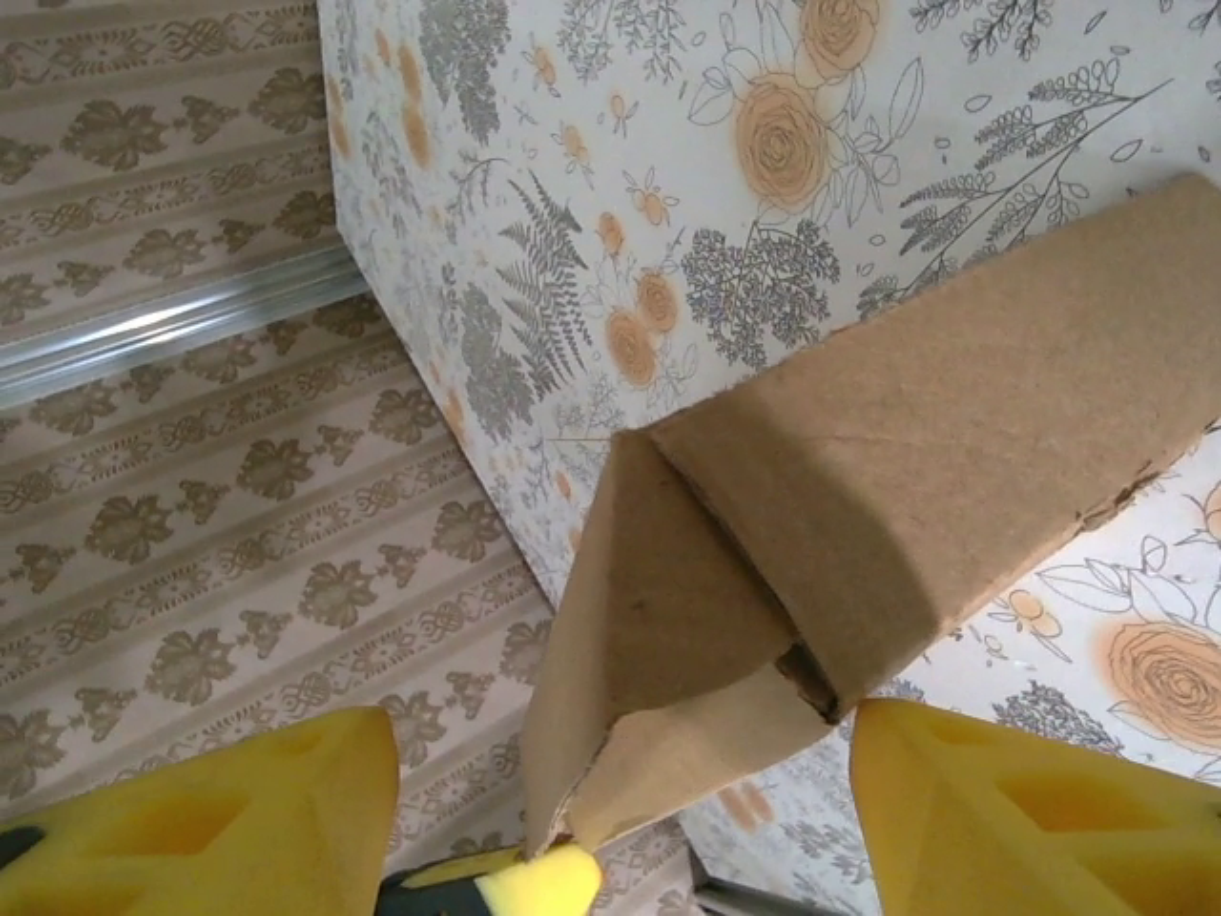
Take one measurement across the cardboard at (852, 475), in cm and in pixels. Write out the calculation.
Physical span ≈ 4.5 cm
Edge pixels: (794, 355), (933, 639)
Span in pixels = √((933 - 794)² + (639 - 355)²) = 316 px
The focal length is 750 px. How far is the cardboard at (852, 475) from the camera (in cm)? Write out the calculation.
Distance from the camera = focal length × physical span / span in pixels = 750 × 4.5 / 316 = 10.7 cm
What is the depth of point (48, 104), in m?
0.518
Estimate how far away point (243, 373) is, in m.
0.762
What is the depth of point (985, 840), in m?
0.062
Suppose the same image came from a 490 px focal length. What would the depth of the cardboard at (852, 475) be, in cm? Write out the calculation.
Distance from the camera = focal length × physical span / span in pixels = 490 × 4.5 / 316 = 7.0 cm
